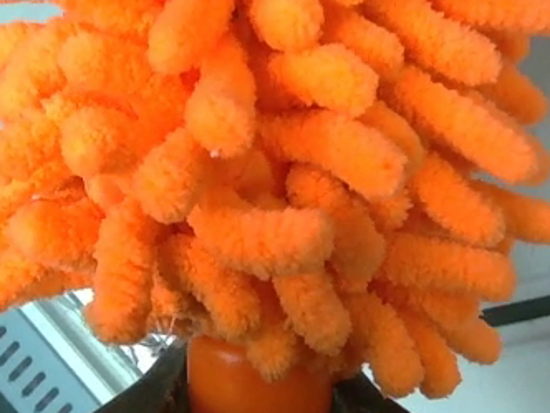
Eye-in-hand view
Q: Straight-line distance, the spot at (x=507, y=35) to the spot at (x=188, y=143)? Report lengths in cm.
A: About 5.3 centimeters.
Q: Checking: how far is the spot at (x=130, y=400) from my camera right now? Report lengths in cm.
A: About 10.2 centimeters.
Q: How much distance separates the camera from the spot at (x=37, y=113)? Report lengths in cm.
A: About 9.2 centimeters.
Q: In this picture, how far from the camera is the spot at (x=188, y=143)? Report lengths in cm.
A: About 8.2 centimeters.
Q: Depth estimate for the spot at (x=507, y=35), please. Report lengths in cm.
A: About 10.3 centimeters.
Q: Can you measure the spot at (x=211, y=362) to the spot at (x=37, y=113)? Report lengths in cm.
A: About 4.4 centimeters.
